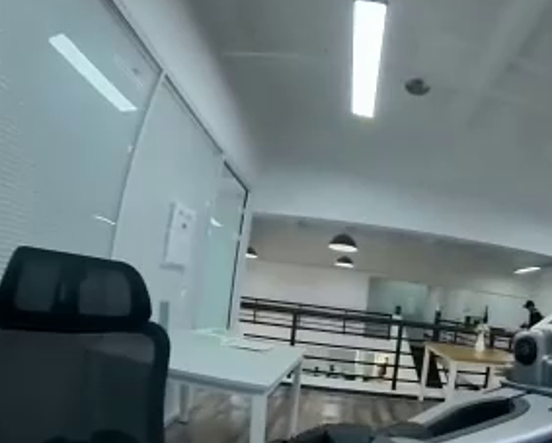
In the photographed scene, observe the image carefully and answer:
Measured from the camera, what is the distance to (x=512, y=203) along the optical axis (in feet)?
9.664

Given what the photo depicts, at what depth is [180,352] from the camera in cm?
147.2

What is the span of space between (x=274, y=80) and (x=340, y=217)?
1622 mm

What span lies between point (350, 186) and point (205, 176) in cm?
169.6

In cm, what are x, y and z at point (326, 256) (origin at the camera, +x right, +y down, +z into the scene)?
(71.5, 49.2, 419.5)

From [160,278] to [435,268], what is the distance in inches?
140.19

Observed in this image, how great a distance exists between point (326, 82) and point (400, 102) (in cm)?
92.9

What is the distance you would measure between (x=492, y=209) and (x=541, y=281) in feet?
5.889

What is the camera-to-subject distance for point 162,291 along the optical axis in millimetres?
2057

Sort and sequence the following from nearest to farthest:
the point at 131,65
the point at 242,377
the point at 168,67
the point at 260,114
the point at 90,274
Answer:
1. the point at 90,274
2. the point at 242,377
3. the point at 131,65
4. the point at 168,67
5. the point at 260,114

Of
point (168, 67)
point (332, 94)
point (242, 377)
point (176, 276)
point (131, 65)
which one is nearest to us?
point (242, 377)

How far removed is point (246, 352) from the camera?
62.87 inches

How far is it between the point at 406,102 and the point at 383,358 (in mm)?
3115

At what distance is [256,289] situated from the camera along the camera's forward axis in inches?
171.46

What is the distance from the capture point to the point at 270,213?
3.668 meters

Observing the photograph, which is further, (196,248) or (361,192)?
(361,192)

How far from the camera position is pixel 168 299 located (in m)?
2.119

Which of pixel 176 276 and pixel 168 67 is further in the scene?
pixel 176 276

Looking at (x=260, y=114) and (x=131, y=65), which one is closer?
(x=131, y=65)

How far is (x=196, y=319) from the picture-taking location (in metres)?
2.530

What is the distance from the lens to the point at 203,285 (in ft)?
8.735

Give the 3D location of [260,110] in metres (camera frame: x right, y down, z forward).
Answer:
(-0.196, -1.217, 3.345)

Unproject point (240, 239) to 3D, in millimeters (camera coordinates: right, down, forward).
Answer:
(-409, 197, 3529)
